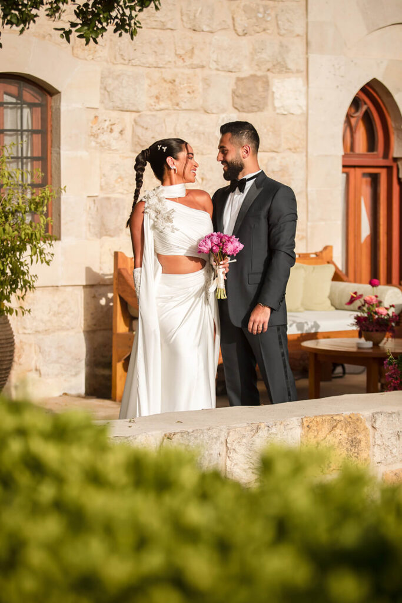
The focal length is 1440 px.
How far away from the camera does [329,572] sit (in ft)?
4.77

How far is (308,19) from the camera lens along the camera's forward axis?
14.7 meters

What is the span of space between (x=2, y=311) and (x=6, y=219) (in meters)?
0.68

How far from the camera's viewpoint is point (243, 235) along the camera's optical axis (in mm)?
7633

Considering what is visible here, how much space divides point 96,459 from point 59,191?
1102 cm

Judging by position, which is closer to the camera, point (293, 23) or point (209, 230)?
point (209, 230)

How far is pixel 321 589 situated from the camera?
55.5 inches

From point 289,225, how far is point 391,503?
582 cm

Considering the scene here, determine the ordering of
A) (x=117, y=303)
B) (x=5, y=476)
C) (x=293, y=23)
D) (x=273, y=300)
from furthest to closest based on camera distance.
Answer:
1. (x=293, y=23)
2. (x=117, y=303)
3. (x=273, y=300)
4. (x=5, y=476)

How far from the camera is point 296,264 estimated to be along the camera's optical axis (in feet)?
46.8

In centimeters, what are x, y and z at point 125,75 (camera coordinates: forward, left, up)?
(1315, 69, 206)

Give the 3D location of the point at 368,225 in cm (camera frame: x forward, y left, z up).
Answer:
(1698, -198, 89)

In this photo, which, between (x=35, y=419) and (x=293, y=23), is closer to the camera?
(x=35, y=419)

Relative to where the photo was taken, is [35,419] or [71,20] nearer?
[35,419]

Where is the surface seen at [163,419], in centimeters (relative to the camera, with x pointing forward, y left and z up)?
(441, 12, -36)

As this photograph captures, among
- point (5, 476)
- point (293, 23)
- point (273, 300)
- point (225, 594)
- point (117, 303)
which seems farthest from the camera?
point (293, 23)

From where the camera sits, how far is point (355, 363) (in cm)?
1062

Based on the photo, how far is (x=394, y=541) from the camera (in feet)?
5.04

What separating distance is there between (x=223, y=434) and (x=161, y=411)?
3.93 metres

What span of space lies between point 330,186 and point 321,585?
14.0m

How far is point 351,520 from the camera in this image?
1590 mm

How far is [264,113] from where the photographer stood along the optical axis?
1445cm

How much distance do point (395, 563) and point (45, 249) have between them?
10.3 meters
